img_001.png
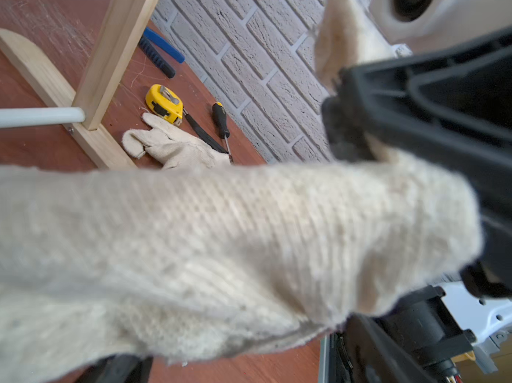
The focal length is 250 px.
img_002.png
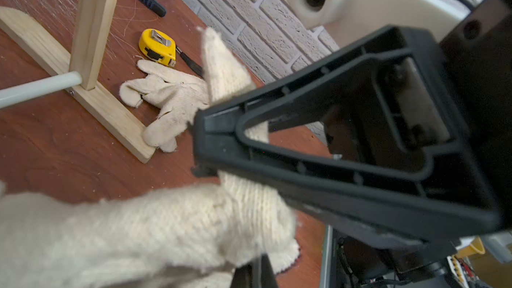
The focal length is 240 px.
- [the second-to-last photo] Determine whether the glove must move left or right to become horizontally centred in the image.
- right
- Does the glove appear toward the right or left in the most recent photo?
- left
